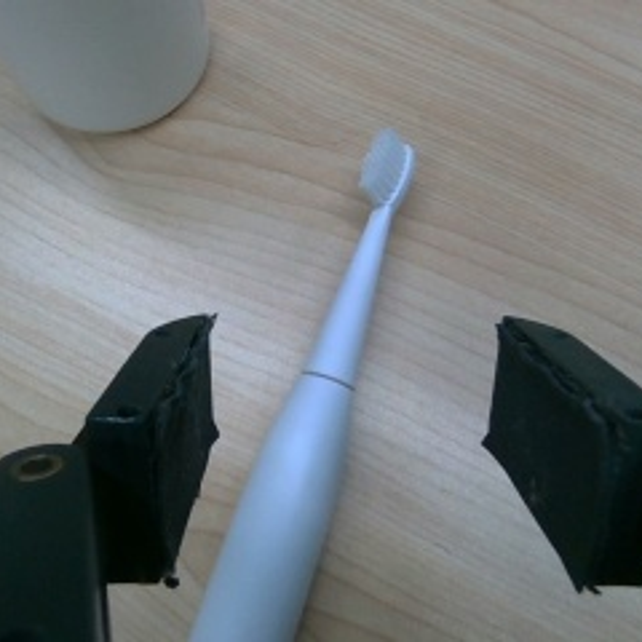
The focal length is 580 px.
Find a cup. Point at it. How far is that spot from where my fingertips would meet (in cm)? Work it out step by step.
Where the fingertips would meet: at (349, 354), depth ≈ 11.2 cm
Cup: at (100, 62), depth ≈ 17.0 cm
Forward = object depth - fingertip depth = 17.0 - 11.2 = 5.8 cm
Right of the fingertips ≈ -6.9 cm
Down from the fingertips ≈ -8.2 cm
Total distance = sqrt(forward^2 + right^2 + down^2) = sqrt(5.8^2 + (-6.9)^2 + (-8.2)^2) = 12.2 cm
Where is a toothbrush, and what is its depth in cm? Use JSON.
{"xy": [327, 373], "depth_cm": 16.3}
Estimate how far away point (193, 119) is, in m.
0.20
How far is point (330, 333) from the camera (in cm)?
16.9
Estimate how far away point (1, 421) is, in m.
0.17
